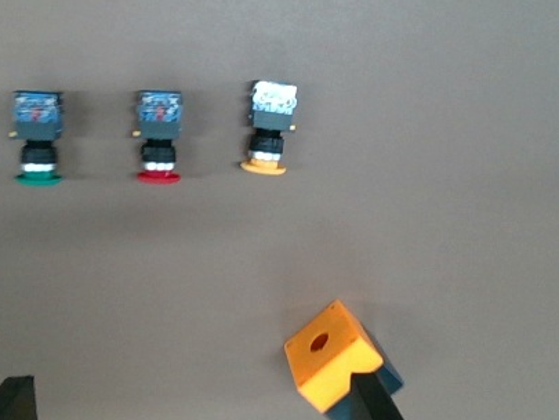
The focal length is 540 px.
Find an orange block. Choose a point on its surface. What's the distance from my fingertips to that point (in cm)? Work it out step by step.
Where the fingertips would meet: at (193, 383), depth ≈ 16.4 cm
Orange block: at (330, 348), depth ≈ 47.1 cm
Ahead = object depth - fingertip depth = 47.1 - 16.4 = 30.7 cm
Right of the fingertips ≈ 10.1 cm
Down from the fingertips ≈ 8.2 cm
Distance = √(ahead² + right² + down²) = √(30.7² + 10.1² + 8.2²) = 33.3 cm
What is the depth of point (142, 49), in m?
0.452
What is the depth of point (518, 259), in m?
0.523
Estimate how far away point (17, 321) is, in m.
0.506
